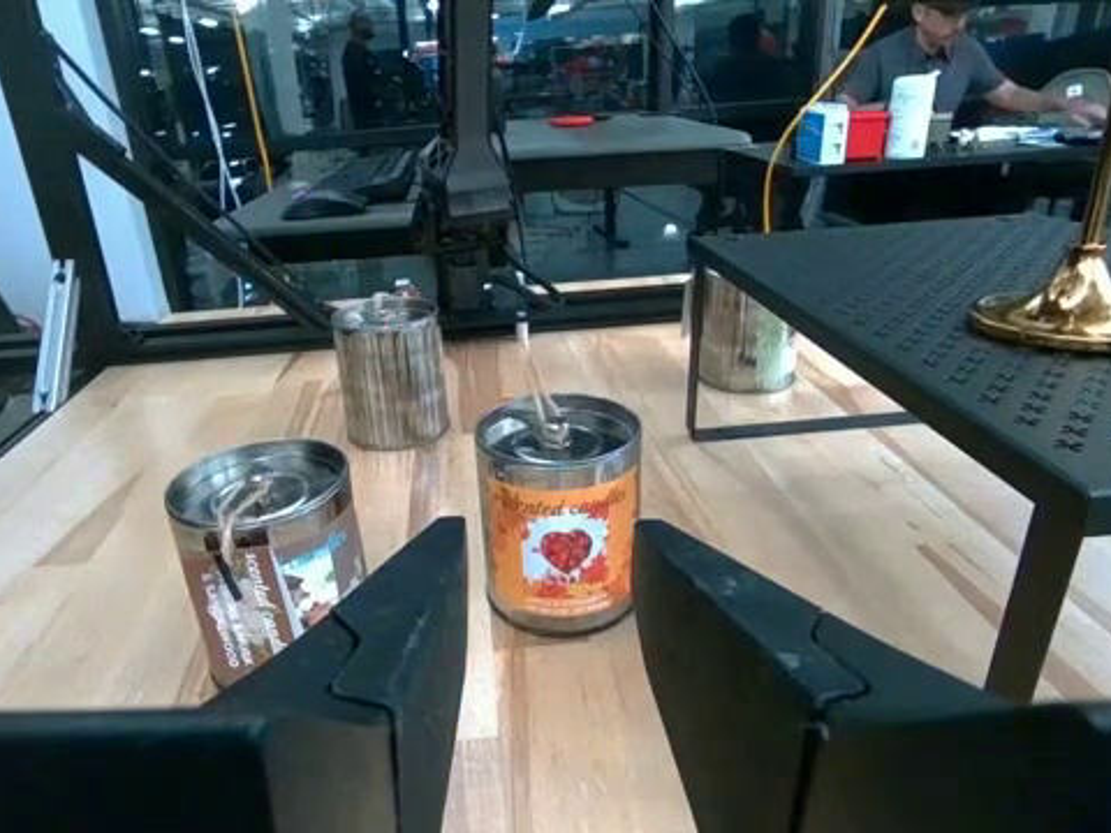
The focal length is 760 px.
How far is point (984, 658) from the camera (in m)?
0.318
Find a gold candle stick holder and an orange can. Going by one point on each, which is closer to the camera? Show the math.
Gold candle stick holder: at (1082, 315), depth ~ 26.0 cm
Orange can: at (556, 470), depth ~ 31.3 cm
Compare the depths: 26.0 < 31.3
Closer to the camera: gold candle stick holder
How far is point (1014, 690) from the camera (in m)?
0.212
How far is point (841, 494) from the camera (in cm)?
44.6
